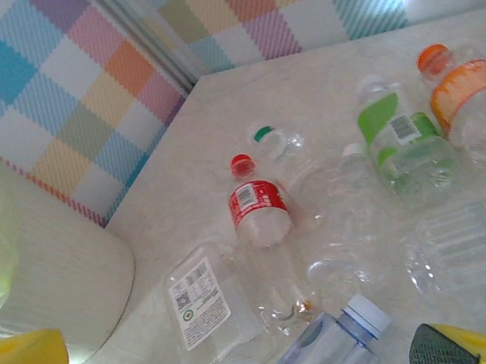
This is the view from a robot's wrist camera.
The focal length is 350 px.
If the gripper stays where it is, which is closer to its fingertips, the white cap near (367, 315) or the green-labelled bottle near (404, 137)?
the white cap
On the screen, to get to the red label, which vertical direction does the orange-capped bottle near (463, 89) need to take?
down
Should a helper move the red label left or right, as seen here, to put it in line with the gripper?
left
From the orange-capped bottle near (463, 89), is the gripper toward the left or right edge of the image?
left
